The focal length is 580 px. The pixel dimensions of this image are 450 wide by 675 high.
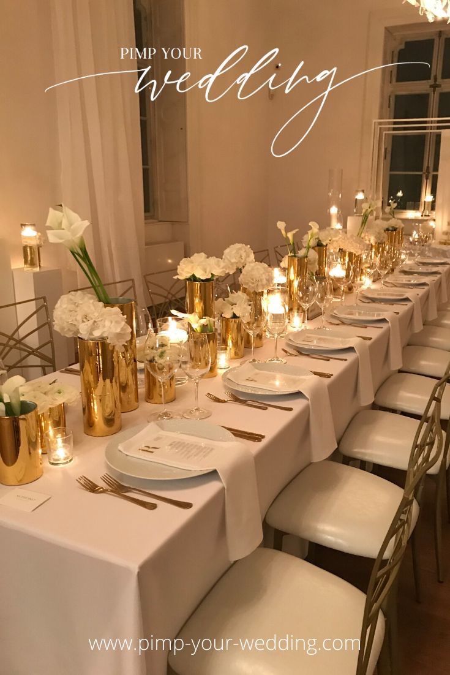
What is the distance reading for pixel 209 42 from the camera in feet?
19.8

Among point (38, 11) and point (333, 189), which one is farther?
point (333, 189)

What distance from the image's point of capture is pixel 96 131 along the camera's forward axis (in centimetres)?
458

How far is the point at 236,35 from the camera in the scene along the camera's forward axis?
21.6ft

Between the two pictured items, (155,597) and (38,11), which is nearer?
(155,597)

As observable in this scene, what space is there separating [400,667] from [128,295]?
416 cm

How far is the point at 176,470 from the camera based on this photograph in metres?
1.26

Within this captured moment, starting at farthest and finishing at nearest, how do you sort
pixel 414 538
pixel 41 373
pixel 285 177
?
pixel 285 177, pixel 41 373, pixel 414 538

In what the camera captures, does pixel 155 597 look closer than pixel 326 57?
Yes

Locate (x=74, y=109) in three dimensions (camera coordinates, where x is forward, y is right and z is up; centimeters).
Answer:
(442, -114, 173)

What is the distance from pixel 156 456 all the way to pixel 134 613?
0.36 meters

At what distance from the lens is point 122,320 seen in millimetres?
1428

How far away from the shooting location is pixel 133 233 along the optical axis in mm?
5051

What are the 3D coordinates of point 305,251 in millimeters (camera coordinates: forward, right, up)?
(2797, 388, 413)

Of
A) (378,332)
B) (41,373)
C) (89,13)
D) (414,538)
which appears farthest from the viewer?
(89,13)

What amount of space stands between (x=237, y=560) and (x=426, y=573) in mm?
1126

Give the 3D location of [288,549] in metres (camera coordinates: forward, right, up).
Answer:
(2.02, 0.22, -0.73)

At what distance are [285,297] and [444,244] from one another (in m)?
3.82

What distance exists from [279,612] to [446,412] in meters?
1.47

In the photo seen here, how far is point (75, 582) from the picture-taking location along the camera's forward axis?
3.47 ft

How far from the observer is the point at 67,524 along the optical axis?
1101 millimetres

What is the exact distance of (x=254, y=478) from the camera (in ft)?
4.37

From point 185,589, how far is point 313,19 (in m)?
7.37
